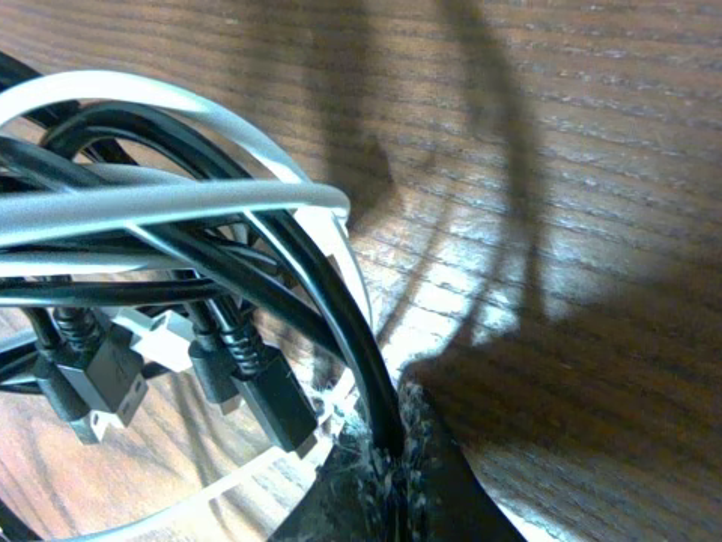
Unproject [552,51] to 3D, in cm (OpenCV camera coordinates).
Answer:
(3.0, -3.4, 7.4)

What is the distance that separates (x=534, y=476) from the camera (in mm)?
85

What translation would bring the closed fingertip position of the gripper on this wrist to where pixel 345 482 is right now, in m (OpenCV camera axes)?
(-0.006, -0.006, -0.030)

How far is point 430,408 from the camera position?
0.088m

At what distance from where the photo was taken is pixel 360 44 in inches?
3.69

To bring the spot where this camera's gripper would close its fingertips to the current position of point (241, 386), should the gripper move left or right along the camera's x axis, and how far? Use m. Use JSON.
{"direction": "left", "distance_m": 0.027}

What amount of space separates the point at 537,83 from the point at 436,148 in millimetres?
20

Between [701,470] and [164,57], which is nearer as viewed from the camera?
[701,470]

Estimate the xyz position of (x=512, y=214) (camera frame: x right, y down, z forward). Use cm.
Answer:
(2.6, -1.0, 8.1)

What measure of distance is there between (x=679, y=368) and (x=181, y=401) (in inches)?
4.94

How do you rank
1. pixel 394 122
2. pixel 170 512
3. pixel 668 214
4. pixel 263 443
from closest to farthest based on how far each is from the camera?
pixel 668 214
pixel 394 122
pixel 263 443
pixel 170 512

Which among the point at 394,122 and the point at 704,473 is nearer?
the point at 704,473

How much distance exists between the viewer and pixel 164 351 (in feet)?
0.347

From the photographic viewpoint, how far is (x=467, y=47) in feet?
0.269

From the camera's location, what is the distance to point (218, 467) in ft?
0.449

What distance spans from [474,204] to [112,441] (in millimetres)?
152

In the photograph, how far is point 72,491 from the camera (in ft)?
0.635

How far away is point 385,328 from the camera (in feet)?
0.324

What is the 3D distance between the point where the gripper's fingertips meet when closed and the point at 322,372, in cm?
2.4

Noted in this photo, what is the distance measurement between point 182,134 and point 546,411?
0.075 metres

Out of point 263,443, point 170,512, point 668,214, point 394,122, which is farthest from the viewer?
point 170,512

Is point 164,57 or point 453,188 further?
point 164,57

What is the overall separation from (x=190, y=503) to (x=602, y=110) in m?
0.149

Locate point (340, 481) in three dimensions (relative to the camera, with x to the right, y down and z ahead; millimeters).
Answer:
(-3, 28, 65)

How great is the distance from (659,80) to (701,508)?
0.208 ft

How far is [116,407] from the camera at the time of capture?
0.104 meters

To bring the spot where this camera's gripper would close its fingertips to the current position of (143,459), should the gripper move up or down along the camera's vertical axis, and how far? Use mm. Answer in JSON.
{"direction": "down", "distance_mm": 26}
